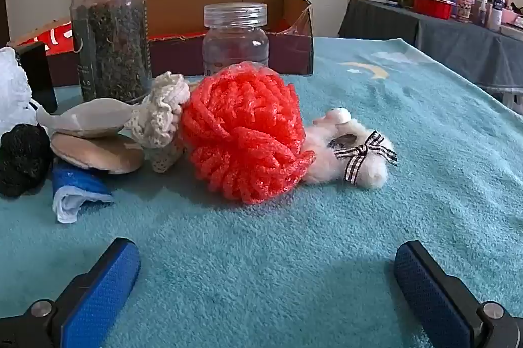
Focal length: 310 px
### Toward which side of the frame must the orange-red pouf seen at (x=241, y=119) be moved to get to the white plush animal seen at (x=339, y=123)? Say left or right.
right

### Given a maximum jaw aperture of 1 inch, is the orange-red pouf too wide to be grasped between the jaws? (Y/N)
Y.

